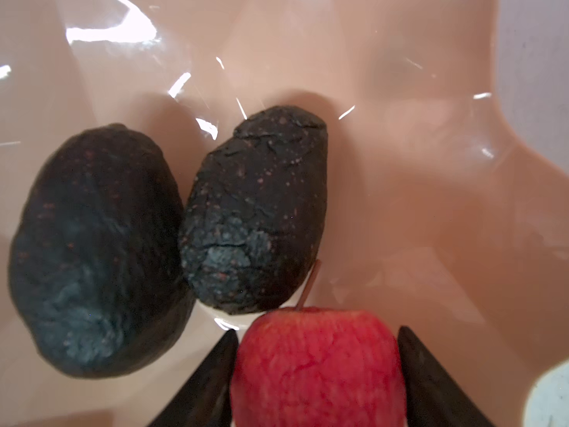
- If the image were cropped to keep only x < width / 2, would the part of the glossy fruit bowl at 184,54 be cut out?
- No
- If a crop box centered on the red apple were slid until it was centered on the avocado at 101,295, would it slide right or left?
- Left
- If the photo were read like a map with north at the top, which of the avocado or the red apple would be further south?
- The red apple
- To get the avocado closer to the gripper, should someone slide it left or right in the camera image?
- Right
